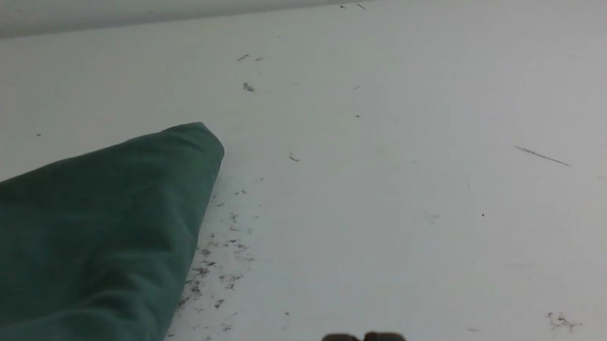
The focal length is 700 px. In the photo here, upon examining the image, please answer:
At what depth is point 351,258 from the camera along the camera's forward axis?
1.212 feet

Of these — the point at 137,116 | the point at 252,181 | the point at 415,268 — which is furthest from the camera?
the point at 137,116

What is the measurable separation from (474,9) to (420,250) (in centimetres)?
40.6

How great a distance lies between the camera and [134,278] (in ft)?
1.10

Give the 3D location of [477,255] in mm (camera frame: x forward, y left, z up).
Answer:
(363, -91, -45)

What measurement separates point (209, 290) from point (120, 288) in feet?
0.16

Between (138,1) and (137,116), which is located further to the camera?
(138,1)

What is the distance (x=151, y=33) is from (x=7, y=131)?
22.1 centimetres

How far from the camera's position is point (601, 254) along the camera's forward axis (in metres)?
0.35

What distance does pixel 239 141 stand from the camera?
1.656 feet

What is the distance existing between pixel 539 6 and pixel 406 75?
0.20m

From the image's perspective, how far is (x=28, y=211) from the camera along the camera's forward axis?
0.42 m

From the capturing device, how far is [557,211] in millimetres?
387

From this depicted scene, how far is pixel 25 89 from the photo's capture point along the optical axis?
0.63 m

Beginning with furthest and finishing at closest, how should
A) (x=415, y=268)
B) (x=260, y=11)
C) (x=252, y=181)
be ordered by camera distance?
1. (x=260, y=11)
2. (x=252, y=181)
3. (x=415, y=268)

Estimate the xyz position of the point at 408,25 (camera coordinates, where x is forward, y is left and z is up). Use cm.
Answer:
(68.2, -10.2, 14.0)

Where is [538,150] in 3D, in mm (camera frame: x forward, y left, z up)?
(446, -151, 13)

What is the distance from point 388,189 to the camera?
16.86 inches

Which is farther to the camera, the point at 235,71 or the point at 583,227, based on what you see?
the point at 235,71

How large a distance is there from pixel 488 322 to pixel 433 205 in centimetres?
9.9

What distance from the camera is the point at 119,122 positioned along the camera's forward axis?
0.55m

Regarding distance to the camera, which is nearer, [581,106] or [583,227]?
[583,227]

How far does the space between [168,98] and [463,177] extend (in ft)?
0.88
